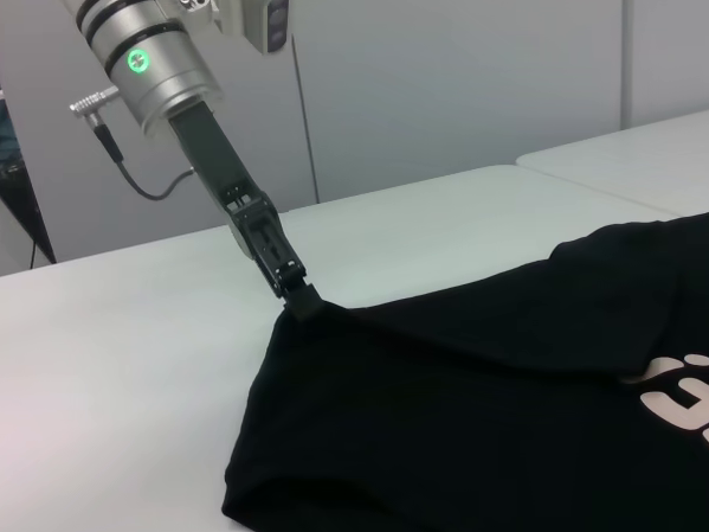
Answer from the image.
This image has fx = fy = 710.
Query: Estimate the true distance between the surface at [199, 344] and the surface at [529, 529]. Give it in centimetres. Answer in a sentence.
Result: Taking depth into account, the surface at [199, 344] and the surface at [529, 529] are 27.6 cm apart.
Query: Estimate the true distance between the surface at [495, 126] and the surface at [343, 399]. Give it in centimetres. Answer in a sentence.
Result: Taking depth into account, the surface at [495, 126] and the surface at [343, 399] are 60.6 cm apart.
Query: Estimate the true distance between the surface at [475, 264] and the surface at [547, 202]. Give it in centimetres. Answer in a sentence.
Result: Taking depth into account, the surface at [475, 264] and the surface at [547, 202] are 15.7 cm apart.
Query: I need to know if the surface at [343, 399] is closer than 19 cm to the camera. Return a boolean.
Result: False
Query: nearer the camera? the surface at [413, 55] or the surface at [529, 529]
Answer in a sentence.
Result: Of the surface at [413, 55] and the surface at [529, 529], the shallower in depth is the surface at [529, 529].
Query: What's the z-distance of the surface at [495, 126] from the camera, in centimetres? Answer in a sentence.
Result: Measured from the camera, the surface at [495, 126] is 90.7 cm away.
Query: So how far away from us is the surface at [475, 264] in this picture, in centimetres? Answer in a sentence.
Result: From the lens, the surface at [475, 264] is about 55.3 cm away.
